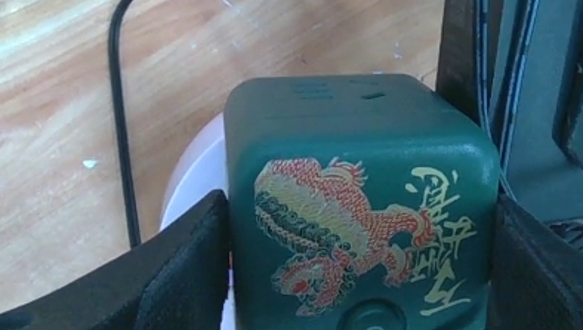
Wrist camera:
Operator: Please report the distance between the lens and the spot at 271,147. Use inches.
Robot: It's roughly 4.9 inches from the lens.
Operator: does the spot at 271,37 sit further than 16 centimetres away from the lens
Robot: yes
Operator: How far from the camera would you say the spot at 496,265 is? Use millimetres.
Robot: 126 millimetres, roughly.
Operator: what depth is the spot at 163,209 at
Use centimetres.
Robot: It's about 20.7 centimetres away.
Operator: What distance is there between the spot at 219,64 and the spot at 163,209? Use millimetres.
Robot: They're about 56 millimetres apart.
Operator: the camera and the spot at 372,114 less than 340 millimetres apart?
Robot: yes
